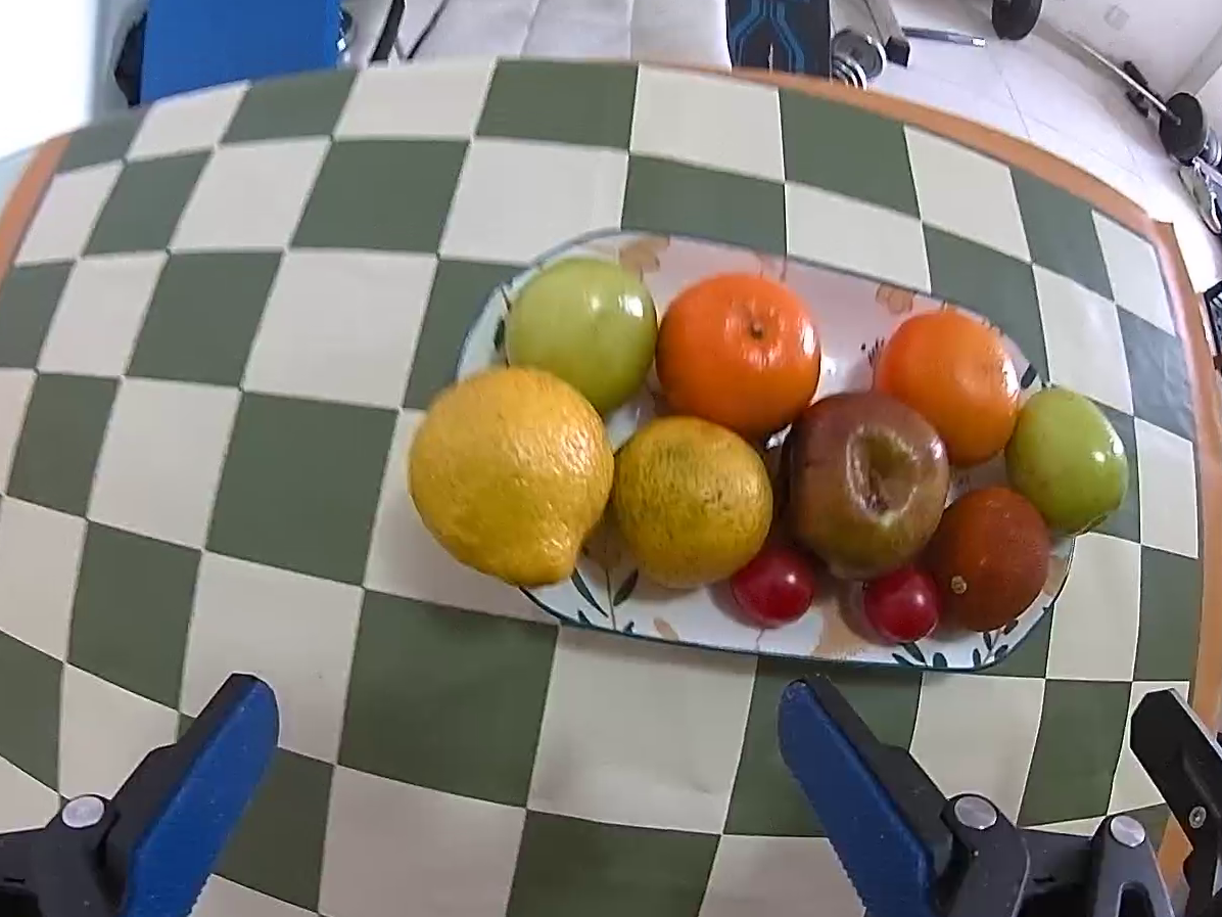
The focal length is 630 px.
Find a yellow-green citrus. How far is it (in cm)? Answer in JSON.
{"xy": [690, 501], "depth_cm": 18.1}
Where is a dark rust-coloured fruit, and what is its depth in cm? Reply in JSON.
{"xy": [991, 557], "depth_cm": 17.6}
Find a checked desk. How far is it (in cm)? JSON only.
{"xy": [317, 458], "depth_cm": 25.8}
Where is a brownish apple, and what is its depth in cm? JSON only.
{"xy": [868, 480], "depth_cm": 17.7}
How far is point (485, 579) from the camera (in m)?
0.24
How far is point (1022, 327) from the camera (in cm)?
24.6
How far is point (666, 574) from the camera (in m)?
0.20
